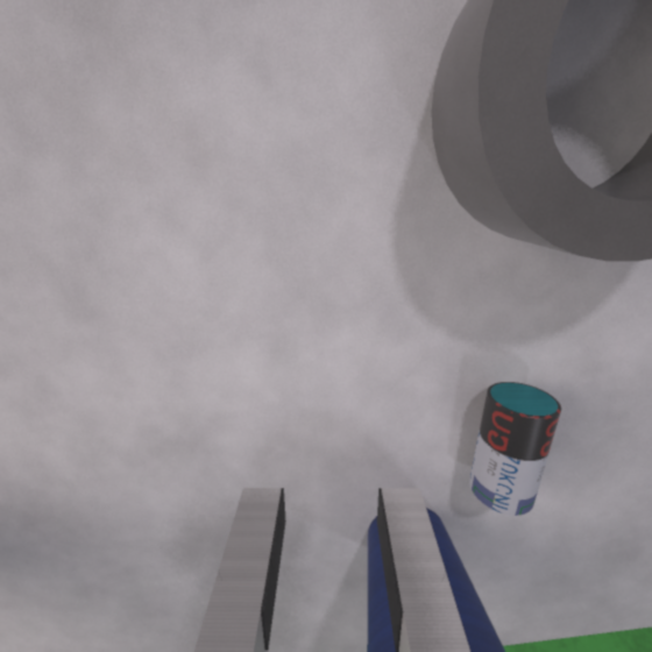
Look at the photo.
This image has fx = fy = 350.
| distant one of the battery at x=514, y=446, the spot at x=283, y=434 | the spot at x=283, y=434 |
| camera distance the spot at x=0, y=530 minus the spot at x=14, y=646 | -1.9 inches |
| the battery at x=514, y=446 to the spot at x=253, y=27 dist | 8.3 inches |
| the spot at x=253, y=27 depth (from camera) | 5.3 inches |
